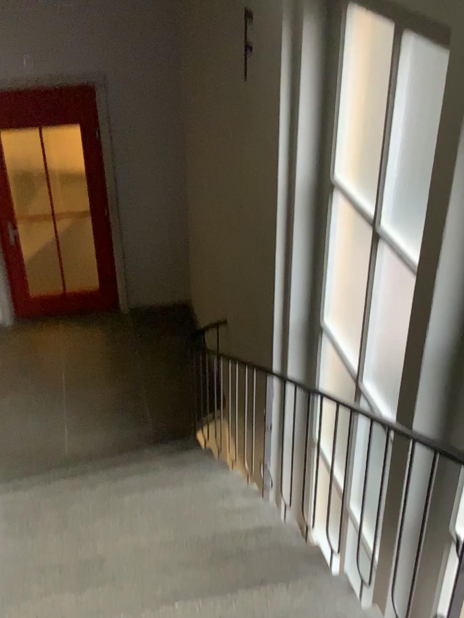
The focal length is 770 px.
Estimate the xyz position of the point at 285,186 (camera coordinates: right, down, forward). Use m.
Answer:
(0.30, -0.69, 4.41)

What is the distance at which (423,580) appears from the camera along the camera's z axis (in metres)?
2.85

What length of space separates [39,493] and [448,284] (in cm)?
298

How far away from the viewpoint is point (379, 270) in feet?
11.7

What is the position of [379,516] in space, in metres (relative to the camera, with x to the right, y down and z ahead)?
(0.57, 0.79, 2.93)

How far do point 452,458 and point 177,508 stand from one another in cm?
209

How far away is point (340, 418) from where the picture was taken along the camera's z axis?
10.7 feet

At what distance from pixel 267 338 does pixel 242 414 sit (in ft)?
1.65

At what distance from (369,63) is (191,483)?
8.69ft

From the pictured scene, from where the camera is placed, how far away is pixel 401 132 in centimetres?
310

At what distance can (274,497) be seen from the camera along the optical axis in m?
4.28

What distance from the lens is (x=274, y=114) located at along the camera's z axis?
4170 millimetres

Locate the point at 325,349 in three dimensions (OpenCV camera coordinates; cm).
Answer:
(56, 24, 462)

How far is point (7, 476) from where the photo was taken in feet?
15.7

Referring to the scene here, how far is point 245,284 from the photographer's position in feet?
16.1

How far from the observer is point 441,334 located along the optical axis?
2719mm
